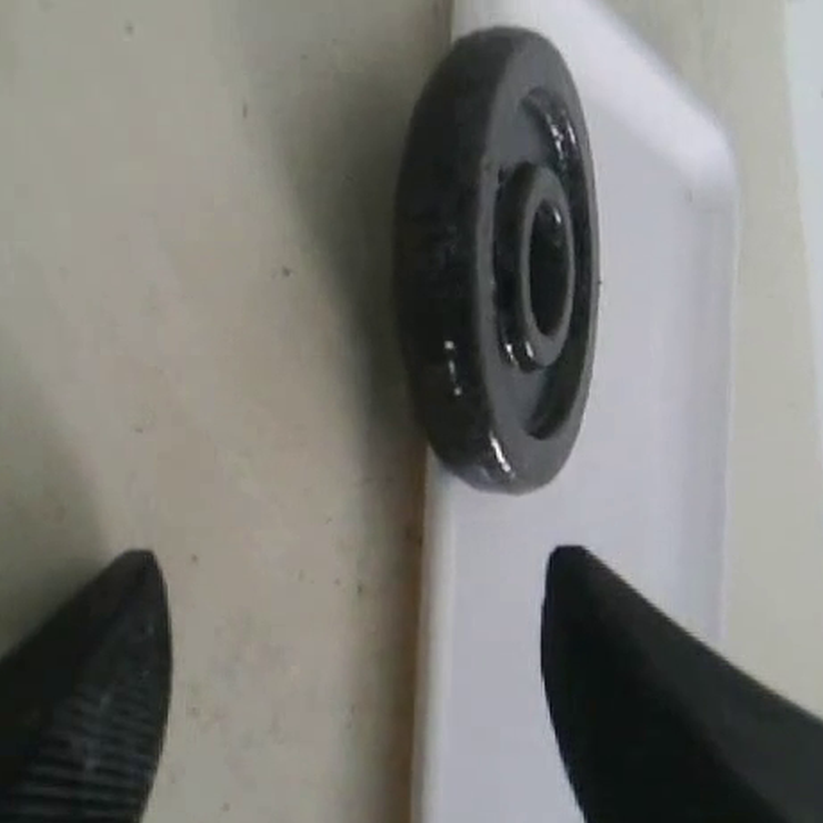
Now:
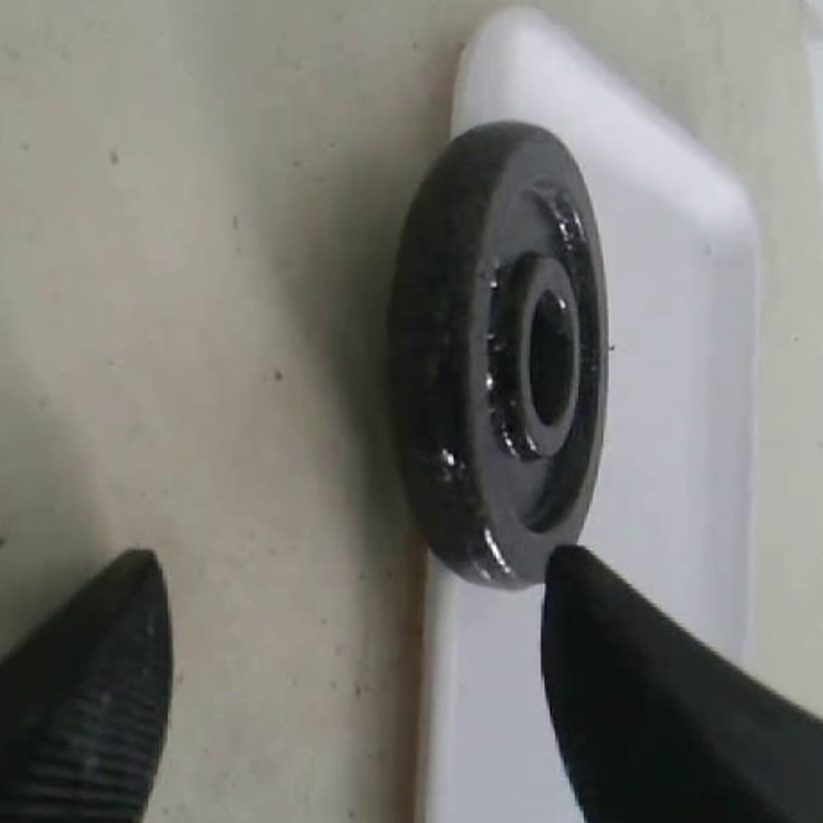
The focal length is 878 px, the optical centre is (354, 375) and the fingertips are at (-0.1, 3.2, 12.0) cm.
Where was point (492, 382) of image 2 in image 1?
[495, 284]
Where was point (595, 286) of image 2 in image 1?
[587, 204]
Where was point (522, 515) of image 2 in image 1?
[522, 420]
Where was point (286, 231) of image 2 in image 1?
[294, 124]
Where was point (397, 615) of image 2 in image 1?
[398, 517]
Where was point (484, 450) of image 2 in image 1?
[488, 345]
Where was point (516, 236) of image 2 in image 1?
[515, 144]
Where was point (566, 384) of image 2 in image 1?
[561, 298]
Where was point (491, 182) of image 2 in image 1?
[496, 77]
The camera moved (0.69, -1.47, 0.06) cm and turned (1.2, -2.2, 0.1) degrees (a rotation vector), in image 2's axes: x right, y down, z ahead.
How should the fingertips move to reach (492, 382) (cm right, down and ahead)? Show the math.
In image 1: (495, 284)
Lens distortion: small
Without the rotation = (495, 284) rotated by (-1.2, 2.2, -0.1) degrees = (529, 302)
Shift in y = 302 - 382 = -80 px
Pixels from centre = 302 - 375 = -73 px
Depth = (focal length * move down - pixels from centre * move ahead) / shift = (878 * (-1.47) - (-73) * 0.06) / (-80) = (-1290.66 - (-4.38)) / (-80) = -1286.28 / (-80) = 16.1 cm
Right of the camera = (x - centre x) * depth / focal length = (492 - 354) * 16.1 / 878 = 2.5 cm
Down from the camera = (y - centre y) * depth / focal length = (382 - 375) * 16.1 / 878 = 0.1 cm
From the fingertips = (right, down, depth) - fingertips = (2.5, 0.1, 16.1) - (-0.1, 3.2, 12.0) = (2.6, -3.1, 4.1) cm
Between the fingers? no
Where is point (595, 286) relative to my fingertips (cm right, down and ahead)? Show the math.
In image 1: (587, 204)
Lens distortion: small
Without the rotation = (587, 204) rotated by (-1.2, 2.2, -0.1) degrees = (622, 221)
Shift in y = 221 - 286 = -65 px
Pixels from centre = 221 - 375 = -154 px
Depth = (focal length * move down - pixels from centre * move ahead) / shift = (878 * (-1.47) - (-154) * 0.06) / (-65) = (-1290.66 - (-9.24)) / (-65) = -1281.42 / (-65) = 19.7 cm
Right of the camera = (x - centre x) * depth / focal length = (595 - 354) * 19.7 / 878 = 5.4 cm
Down from the camera = (y - centre y) * depth / focal length = (286 - 375) * 19.7 / 878 = -2.0 cm
From the fingertips = (right, down, depth) - fingertips = (5.4, -2.0, 19.7) - (-0.1, 3.2, 12.0) = (5.5, -5.2, 7.7) cm
Between the fingers? no
